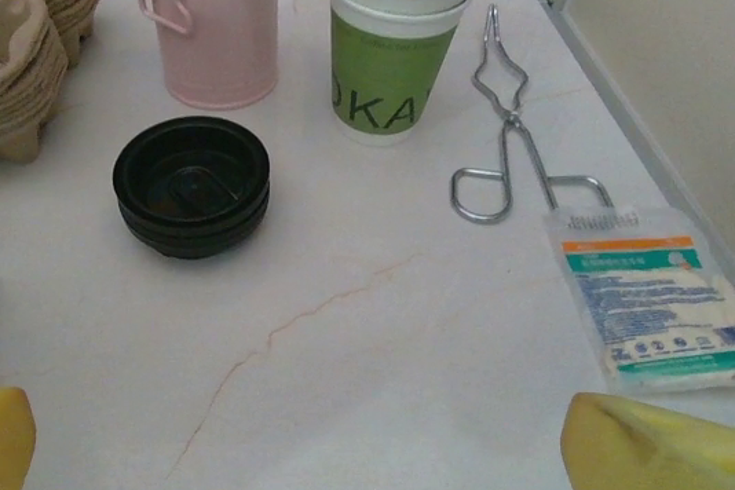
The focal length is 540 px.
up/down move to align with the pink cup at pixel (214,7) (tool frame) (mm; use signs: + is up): 41
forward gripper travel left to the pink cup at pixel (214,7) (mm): 302
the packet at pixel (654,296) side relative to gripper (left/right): right
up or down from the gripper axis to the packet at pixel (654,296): down
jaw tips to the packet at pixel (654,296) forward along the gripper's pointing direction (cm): 19.0
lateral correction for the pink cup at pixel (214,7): left
